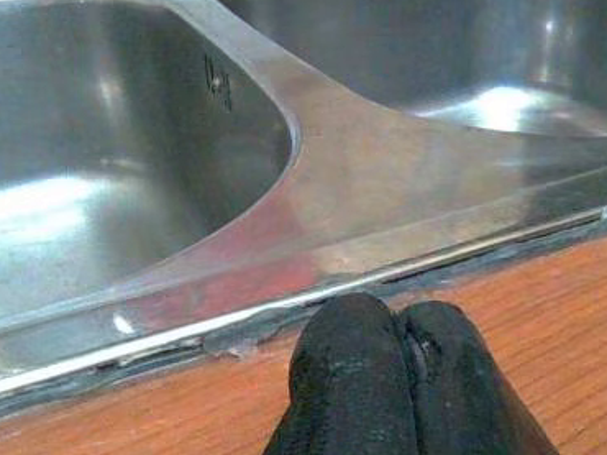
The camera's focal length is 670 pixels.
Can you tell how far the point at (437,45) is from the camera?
56.4cm
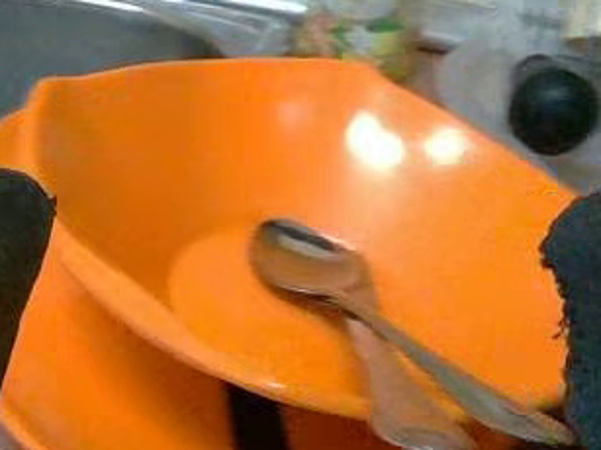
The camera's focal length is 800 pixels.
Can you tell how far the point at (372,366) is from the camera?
20.2cm
